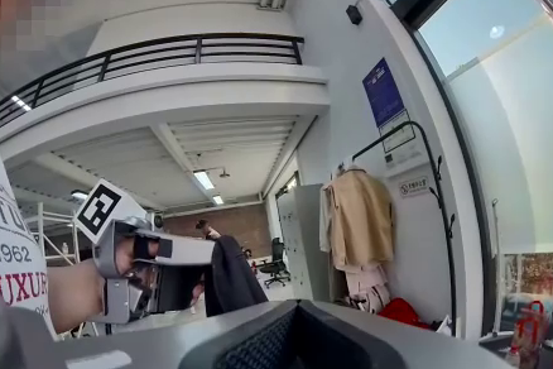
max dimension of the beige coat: 73 centimeters
